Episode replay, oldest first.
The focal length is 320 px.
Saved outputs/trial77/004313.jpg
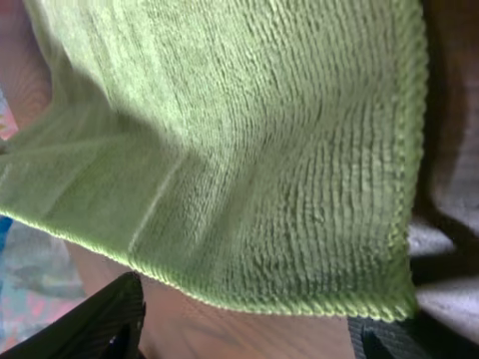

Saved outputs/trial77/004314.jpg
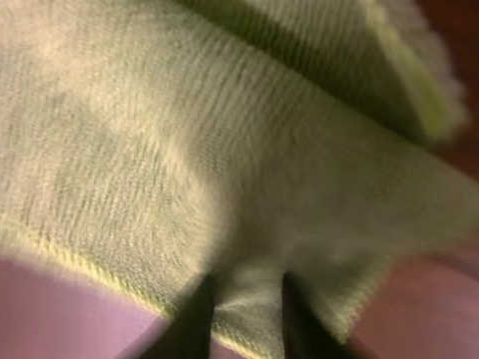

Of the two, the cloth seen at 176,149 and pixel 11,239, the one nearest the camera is the cloth seen at 176,149.
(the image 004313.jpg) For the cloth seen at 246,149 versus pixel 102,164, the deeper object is pixel 102,164.
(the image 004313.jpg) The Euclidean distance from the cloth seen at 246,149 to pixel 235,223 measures 0.9in.
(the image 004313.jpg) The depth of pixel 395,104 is 2.5in.
